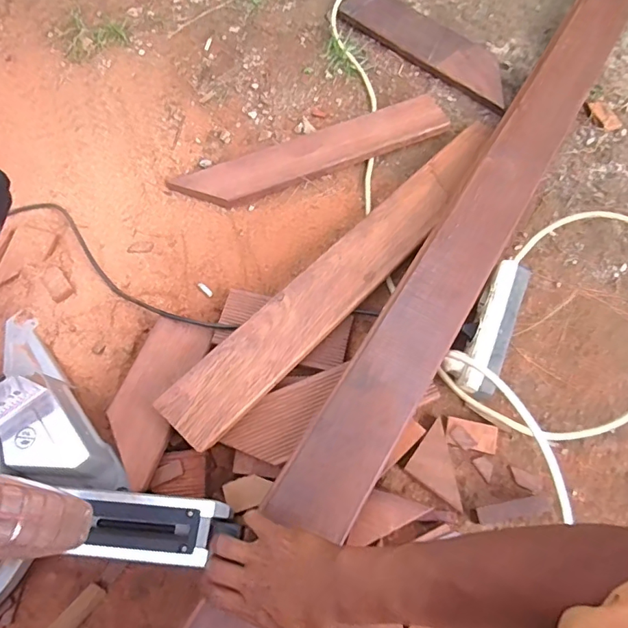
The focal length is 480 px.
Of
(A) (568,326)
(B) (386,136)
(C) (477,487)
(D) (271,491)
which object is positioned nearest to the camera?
(D) (271,491)

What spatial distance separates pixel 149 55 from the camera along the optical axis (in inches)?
36.87

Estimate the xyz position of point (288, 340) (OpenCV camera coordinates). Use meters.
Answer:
(-0.033, 0.034, 0.621)

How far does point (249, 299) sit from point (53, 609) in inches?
17.64

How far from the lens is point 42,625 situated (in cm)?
56.7

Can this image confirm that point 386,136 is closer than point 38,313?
No

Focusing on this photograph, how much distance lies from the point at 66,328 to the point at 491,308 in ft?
1.975

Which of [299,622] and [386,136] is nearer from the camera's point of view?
[299,622]

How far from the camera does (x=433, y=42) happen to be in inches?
34.70

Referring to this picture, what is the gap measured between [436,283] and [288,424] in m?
0.263

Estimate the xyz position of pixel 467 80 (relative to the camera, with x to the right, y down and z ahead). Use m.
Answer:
(0.268, -0.406, 0.835)

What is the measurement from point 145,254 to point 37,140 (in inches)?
12.52

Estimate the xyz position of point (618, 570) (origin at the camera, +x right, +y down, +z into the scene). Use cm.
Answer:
(18.3, 15.3, 28.7)

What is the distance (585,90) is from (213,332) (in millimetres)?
696

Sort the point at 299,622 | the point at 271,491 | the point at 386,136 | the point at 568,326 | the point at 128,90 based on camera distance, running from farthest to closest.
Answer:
the point at 128,90 → the point at 386,136 → the point at 568,326 → the point at 271,491 → the point at 299,622

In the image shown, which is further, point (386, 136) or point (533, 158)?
point (386, 136)

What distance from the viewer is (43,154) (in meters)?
0.833

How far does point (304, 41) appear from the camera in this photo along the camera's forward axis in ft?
3.081

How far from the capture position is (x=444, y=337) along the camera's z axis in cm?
59.5

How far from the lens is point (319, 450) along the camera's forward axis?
1.726ft

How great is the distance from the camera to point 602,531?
0.319 metres

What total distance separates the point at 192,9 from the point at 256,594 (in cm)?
105.9

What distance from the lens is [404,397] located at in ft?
1.815
